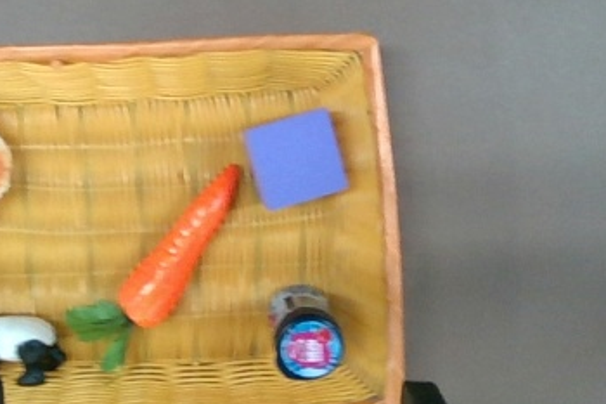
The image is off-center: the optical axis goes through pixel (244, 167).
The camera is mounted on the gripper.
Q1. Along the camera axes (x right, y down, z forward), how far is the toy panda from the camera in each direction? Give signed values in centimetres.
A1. -16.7, 13.2, 50.8

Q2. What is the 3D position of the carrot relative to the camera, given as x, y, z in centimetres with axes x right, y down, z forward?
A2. -6.9, 9.3, 50.6

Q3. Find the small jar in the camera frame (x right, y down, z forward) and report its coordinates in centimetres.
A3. 4.2, 11.4, 46.2

